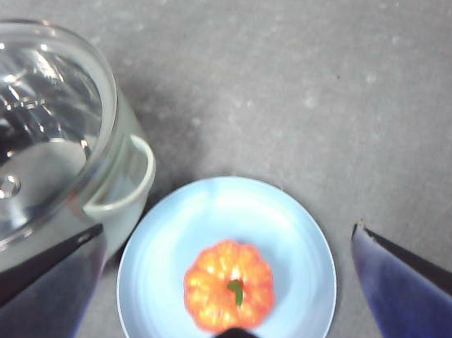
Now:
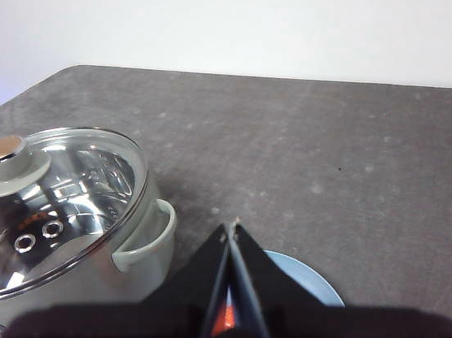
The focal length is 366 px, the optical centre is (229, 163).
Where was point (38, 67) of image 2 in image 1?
out of view
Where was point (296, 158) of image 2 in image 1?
[290, 58]
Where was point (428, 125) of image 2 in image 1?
[444, 25]
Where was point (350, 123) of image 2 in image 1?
[357, 14]
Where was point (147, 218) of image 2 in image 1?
[121, 158]
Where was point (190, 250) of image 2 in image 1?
[169, 169]
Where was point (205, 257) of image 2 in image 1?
on the gripper
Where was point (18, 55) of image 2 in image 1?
out of view
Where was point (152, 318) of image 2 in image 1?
on the gripper
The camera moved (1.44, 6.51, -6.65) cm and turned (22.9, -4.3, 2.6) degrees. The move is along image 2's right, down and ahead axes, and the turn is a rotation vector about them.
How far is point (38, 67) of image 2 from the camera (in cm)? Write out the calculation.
In image 1: out of view, so can't triangulate
Depth by eye ≈ 109.5 cm
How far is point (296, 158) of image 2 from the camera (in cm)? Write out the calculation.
In image 1: (290, 58)
Lens distortion: small
With the camera's turn undone = (290, 58) rotated by (-22.9, 4.3, -2.6) degrees = (315, 204)
Parallax in y = 204 − 158 = 46 px
Pixels from centre = 204 − 163 = 41 px
Depth = (focal length × move down − pixels from centre × move ahead) / parallax = (366 × 6.51 − 41 × (-6.65)) / 46 = (2382.66 − (-272.65)) / 46 = 2655.31 / 46 = 57.7 cm
